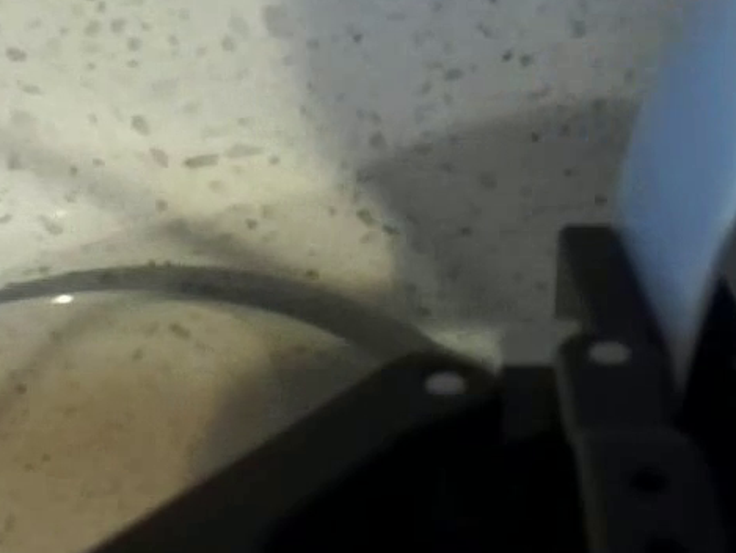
1. Please tell me the depth of the spot at pixel <195, 351> as seen from the camera. Measure in millimeters. Number only.
197
2. Estimate the camera's range to the spot at pixel <347, 201>. Measure in millimeters. Number only.
208
3. Could you estimate how far the spot at pixel <564, 417> is from the camera? Measure in millimeters. Number only.
115
4. What distance separates the spot at pixel <501, 250> from the camera? Measure in millimeters. Number only.
216
